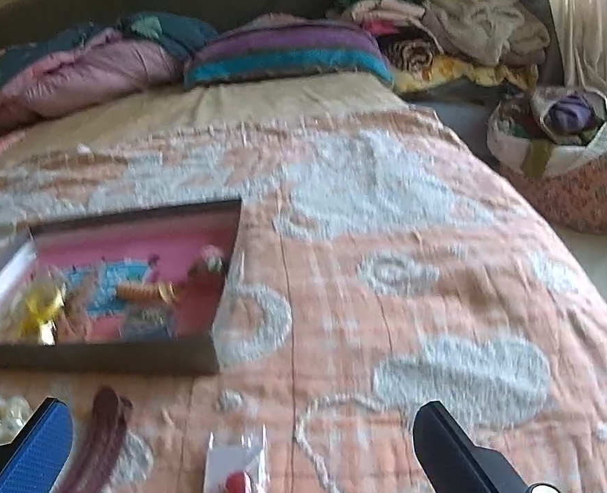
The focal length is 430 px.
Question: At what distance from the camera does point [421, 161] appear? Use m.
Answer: about 0.629 metres

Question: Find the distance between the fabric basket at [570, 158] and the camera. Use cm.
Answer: about 117.9 centimetres

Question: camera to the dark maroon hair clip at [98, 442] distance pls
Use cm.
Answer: about 25.3 centimetres

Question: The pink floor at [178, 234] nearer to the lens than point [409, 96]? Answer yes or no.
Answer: yes

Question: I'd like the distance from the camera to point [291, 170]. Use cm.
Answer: about 62.6 centimetres

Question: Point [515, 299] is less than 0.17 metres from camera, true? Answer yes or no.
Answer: no

